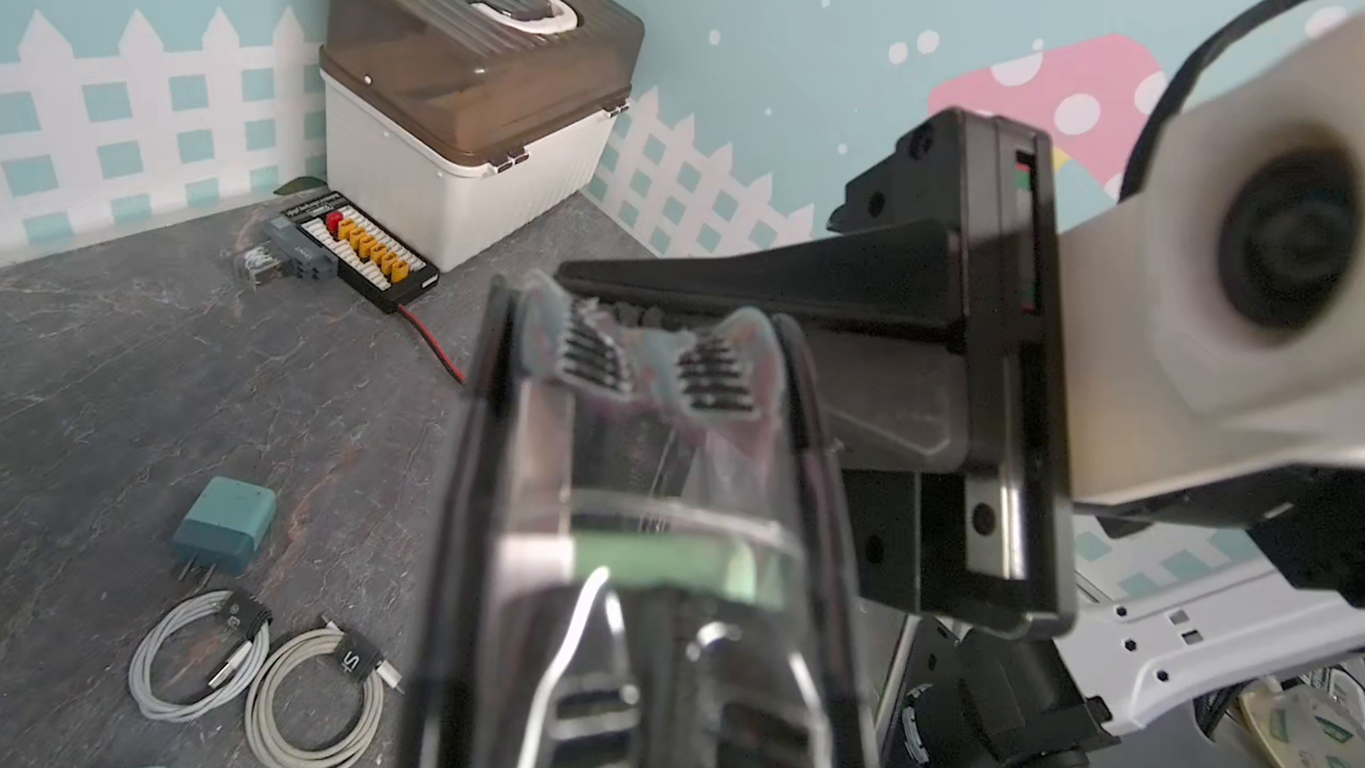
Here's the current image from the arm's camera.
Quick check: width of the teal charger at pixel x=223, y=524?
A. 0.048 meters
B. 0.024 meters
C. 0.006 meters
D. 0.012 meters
A
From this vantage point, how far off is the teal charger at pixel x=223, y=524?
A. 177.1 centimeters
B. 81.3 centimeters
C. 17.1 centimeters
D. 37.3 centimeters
D
